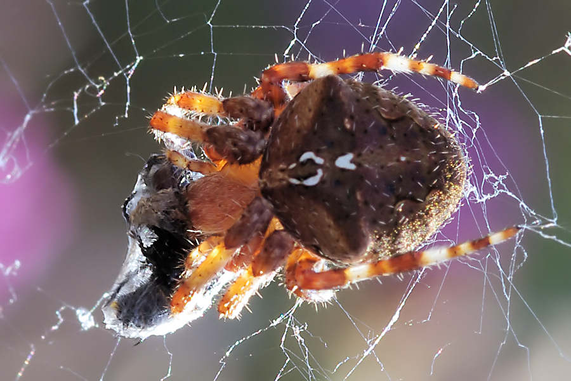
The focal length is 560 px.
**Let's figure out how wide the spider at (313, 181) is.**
Approximately 12 mm

